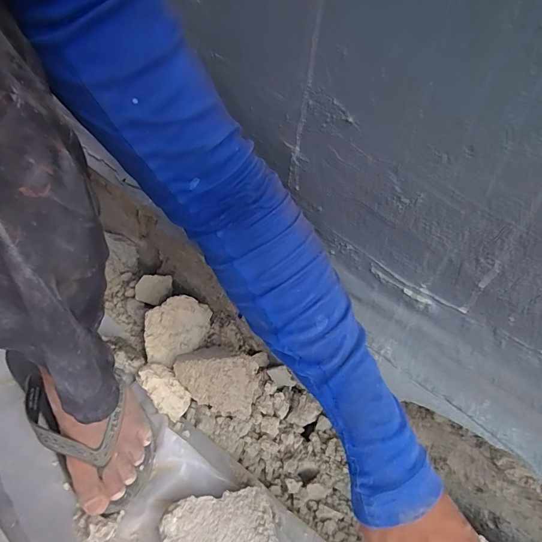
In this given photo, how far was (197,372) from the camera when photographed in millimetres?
468

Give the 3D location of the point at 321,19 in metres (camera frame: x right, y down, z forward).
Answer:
(0.030, -0.147, 0.219)

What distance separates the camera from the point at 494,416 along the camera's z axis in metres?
0.301

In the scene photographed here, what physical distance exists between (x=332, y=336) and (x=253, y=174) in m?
0.126

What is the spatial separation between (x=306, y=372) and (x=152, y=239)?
36.8cm

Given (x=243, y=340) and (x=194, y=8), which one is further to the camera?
(x=243, y=340)

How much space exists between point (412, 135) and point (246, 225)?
0.120m

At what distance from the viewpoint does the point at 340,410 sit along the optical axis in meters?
0.267

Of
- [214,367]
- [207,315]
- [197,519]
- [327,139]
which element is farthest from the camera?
[207,315]

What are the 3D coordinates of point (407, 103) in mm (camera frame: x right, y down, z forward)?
(77, -94, 210)

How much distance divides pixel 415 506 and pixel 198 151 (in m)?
0.262

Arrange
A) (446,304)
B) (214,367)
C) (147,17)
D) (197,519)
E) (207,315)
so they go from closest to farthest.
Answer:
(147,17)
(446,304)
(197,519)
(214,367)
(207,315)

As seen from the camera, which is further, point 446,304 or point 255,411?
point 255,411

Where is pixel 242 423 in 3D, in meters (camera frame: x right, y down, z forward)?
(-0.037, 0.198, 0.486)

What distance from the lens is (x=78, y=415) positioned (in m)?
0.315

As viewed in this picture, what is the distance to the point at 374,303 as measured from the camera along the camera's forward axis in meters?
0.335

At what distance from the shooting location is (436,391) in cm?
32.0

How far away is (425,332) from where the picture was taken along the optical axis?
315 millimetres

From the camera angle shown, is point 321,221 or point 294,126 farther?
point 321,221

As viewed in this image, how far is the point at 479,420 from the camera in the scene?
0.305 m

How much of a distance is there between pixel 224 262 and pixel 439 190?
154 millimetres

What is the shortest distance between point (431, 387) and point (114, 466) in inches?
13.54

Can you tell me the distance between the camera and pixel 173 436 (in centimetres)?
43.9
